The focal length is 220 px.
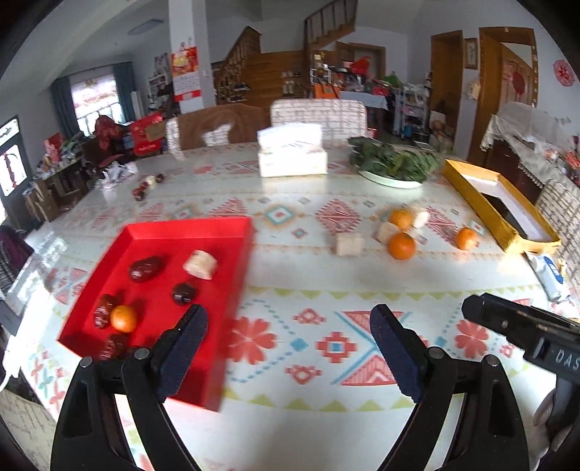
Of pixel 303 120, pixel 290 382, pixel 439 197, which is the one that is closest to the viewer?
pixel 290 382

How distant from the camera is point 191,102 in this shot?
2.040 m

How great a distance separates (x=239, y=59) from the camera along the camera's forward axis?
2.982 metres

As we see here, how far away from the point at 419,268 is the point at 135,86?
771.3cm

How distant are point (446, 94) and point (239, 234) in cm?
399.3

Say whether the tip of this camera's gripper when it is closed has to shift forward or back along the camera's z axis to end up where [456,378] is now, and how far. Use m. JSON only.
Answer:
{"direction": "back", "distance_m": 0.081}

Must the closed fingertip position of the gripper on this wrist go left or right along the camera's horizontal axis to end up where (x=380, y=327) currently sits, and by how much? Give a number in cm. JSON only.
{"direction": "right", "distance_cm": 4.3}

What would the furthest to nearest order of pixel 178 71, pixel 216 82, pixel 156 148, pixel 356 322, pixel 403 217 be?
pixel 216 82
pixel 156 148
pixel 178 71
pixel 403 217
pixel 356 322

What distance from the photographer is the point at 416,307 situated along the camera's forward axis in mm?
213

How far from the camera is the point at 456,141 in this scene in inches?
87.03

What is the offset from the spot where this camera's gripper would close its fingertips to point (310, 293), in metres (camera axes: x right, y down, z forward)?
(0.024, 0.019, 0.111)

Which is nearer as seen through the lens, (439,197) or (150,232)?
(150,232)

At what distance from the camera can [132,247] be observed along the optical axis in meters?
0.312

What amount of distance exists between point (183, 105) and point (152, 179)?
7.587 feet

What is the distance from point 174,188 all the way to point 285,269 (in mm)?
378

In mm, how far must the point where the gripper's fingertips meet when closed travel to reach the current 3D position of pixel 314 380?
96

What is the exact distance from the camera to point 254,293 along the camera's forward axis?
245mm

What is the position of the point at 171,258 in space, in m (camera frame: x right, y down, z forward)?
(-0.169, 0.020, 0.289)

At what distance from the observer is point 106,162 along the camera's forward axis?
2292 millimetres

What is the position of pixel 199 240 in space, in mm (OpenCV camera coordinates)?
(-134, -5, 315)

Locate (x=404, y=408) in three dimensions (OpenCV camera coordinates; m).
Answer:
(0.100, 0.144, 0.136)

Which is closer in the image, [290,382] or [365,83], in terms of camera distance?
[290,382]

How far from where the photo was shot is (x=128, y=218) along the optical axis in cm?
39.4

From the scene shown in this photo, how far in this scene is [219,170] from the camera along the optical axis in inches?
20.58

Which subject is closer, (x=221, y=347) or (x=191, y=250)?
(x=221, y=347)

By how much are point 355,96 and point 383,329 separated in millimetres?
2978

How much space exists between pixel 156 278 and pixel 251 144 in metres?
0.563
